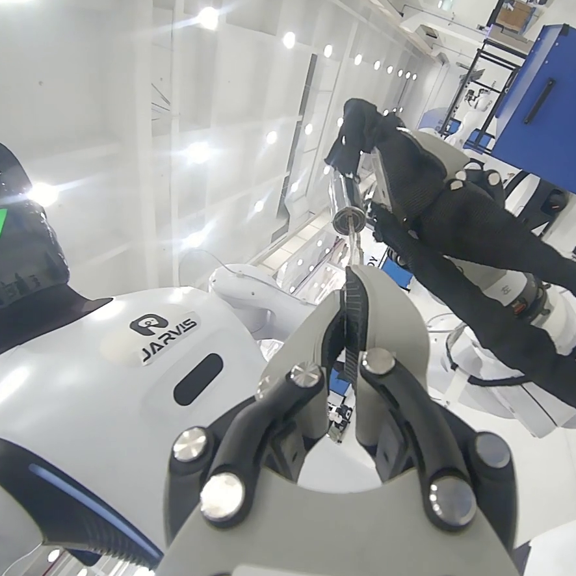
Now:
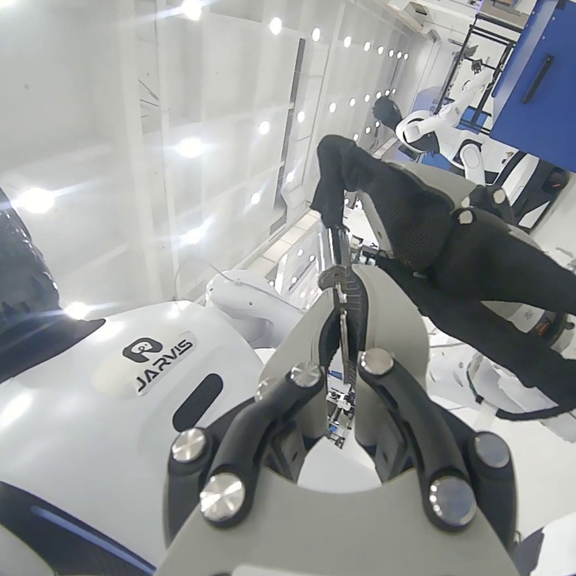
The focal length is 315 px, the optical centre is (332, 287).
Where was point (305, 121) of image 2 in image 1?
[312, 133]
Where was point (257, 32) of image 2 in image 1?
[270, 45]
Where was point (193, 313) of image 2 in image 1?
[197, 298]
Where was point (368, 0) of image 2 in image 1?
[381, 21]
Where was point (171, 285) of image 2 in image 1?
[169, 287]
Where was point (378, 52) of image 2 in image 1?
[388, 71]
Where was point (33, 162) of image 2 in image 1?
[42, 156]
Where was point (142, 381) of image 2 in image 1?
[147, 352]
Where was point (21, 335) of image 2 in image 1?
[30, 307]
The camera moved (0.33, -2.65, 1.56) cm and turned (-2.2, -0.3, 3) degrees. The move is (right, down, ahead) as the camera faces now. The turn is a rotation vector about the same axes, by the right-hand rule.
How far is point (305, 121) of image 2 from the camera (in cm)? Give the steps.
Same point in image 1: (312, 133)
Lens distortion: small
With the camera's turn undone = (312, 133) rotated by (2.2, 0.3, -3) degrees = (305, 119)
Parallax in y = 119 - 121 = -2 px, too small to triangulate
Depth by eye: about 539.2 cm
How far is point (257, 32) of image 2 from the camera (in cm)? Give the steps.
Same point in image 1: (270, 45)
Lens distortion: too large to triangulate
Depth by eye: about 384.1 cm
